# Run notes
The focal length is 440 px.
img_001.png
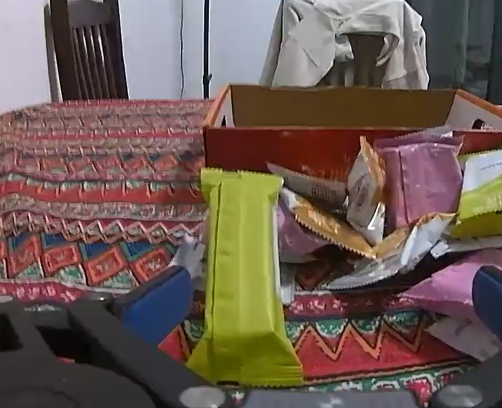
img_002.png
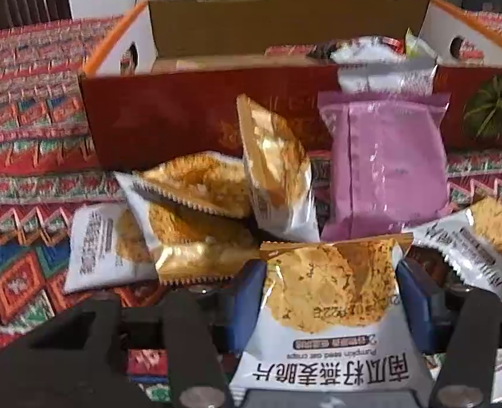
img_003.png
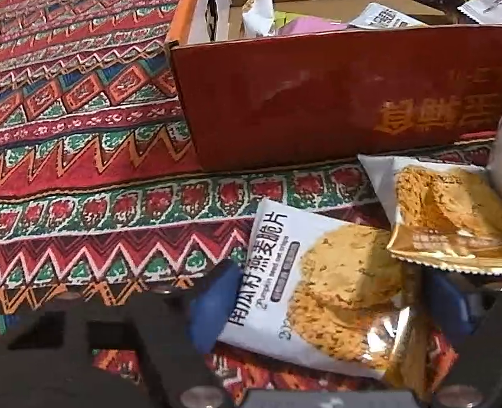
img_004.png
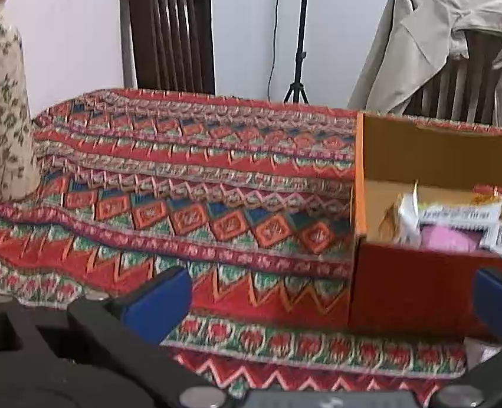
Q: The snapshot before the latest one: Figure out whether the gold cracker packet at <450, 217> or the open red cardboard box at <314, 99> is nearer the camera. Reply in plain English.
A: The nearer one is the gold cracker packet.
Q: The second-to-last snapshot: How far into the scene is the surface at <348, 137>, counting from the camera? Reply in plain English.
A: The depth is 202 millimeters.
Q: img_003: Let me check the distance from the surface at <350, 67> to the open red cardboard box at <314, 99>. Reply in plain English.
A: roughly 22 millimeters
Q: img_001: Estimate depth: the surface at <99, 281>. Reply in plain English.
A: Maybe 284 millimeters.
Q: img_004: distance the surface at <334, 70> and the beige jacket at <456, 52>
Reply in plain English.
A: Looks like 700 millimeters.
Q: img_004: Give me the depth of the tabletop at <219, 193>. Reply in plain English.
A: It's roughly 409 millimeters from the lens.
